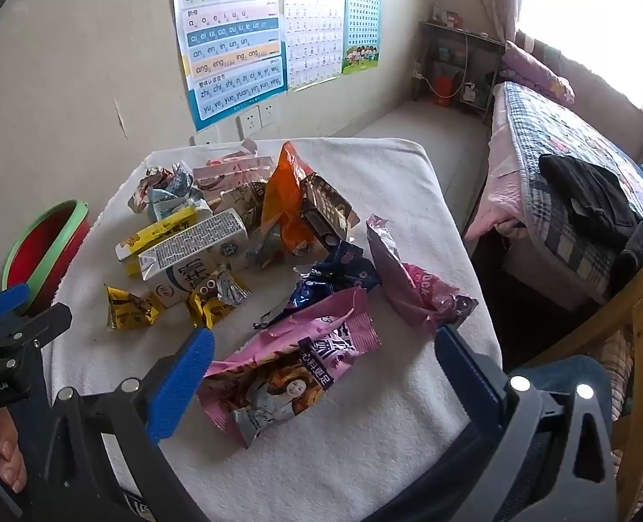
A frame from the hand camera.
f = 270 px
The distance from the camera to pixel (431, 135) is 57.6 inches.
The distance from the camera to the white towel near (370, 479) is 6.0 inches.
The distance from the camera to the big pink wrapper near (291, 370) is 7.0 inches.
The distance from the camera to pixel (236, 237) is 9.5 inches.
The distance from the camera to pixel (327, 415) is 7.4 inches.
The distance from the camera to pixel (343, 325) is 8.3 inches.
